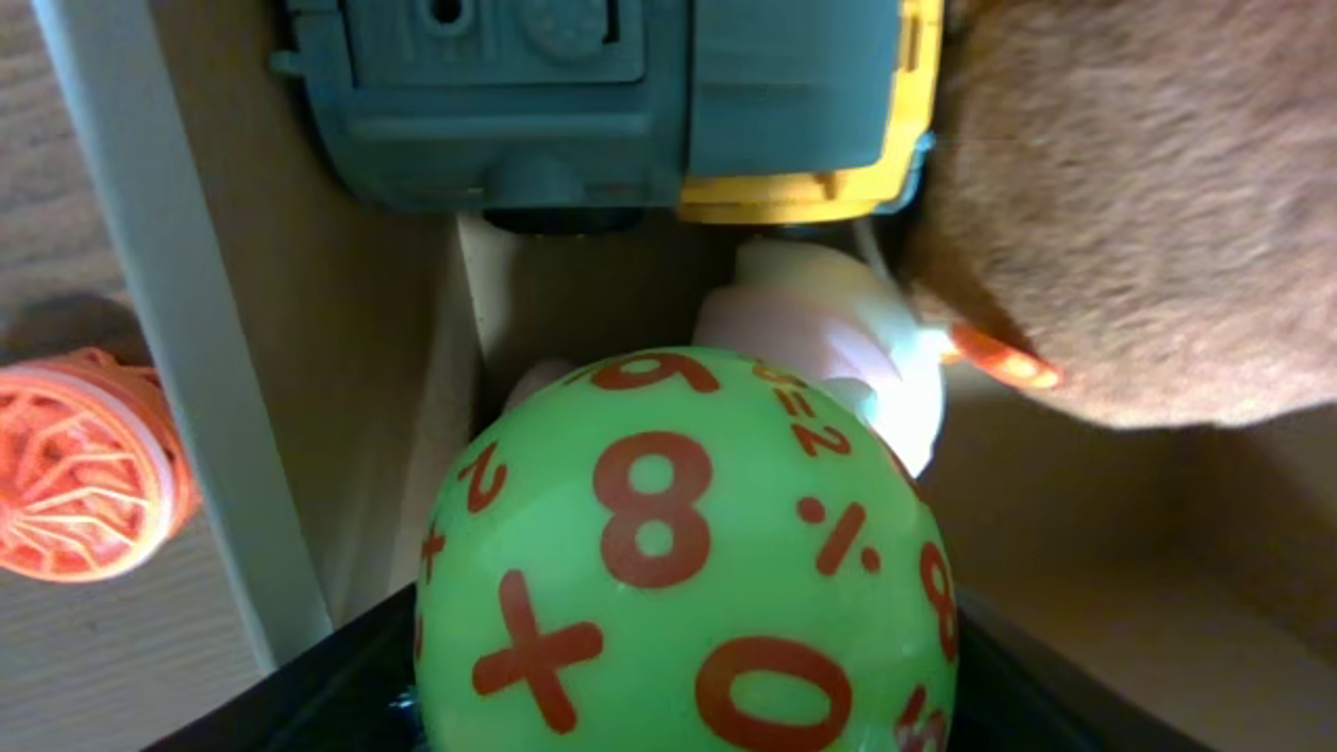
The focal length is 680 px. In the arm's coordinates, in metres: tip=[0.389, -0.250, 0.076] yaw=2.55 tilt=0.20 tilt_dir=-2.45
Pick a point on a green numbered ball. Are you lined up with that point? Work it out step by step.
Green numbered ball: at (684, 575)
Where the gripper would land: (652, 427)
Gap right in the image ≈ 0.000 m
Gap up in the image ≈ 0.023 m (as if seen from straight overhead; perspective puts the point's pixel below the landing spot)
Image right, in the arm's axes = (cos(yaw), sin(yaw)) = (cos(2.55), sin(2.55)) = (-0.830, 0.558)
Image up, in the arm's axes = (-sin(yaw), cos(yaw)) = (-0.558, -0.830)
Move = gap right × image right + gap up × image up = 0.000 × (-0.830, 0.558) + 0.023 × (-0.558, -0.830) = (-0.013, -0.019) m
Target = tip + move = (0.389, -0.250) + (-0.013, -0.019) = (0.376, -0.269) m
Distance to move = √((-0.013)² + (-0.019)²) = 0.023 m
Lined up (within 0.02 m)? 0.023 ≥ 0.02, so no
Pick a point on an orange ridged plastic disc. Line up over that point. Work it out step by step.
Orange ridged plastic disc: at (99, 491)
Where the gripper would land: (652, 427)
Gap right in the image ≈ -0.121 m
Gap up in the image ≈ -0.007 m
Image right, in the arm's axes = (cos(yaw), sin(yaw)) = (cos(2.55), sin(2.55)) = (-0.830, 0.558)
Image up, in the arm's axes = (-sin(yaw), cos(yaw)) = (-0.558, -0.830)
Move = gap right × image right + gap up × image up = -0.121 × (-0.830, 0.558) + (-0.007) × (-0.558, -0.830) = (0.104, -0.062) m
Target = tip + move = (0.389, -0.250) + (0.104, -0.062) = (0.493, -0.312) m
Distance to move = √(0.104² + (-0.062)²) = 0.121 m
Lined up before the move (within 0.02 m)? 0.121 ≥ 0.02, so no
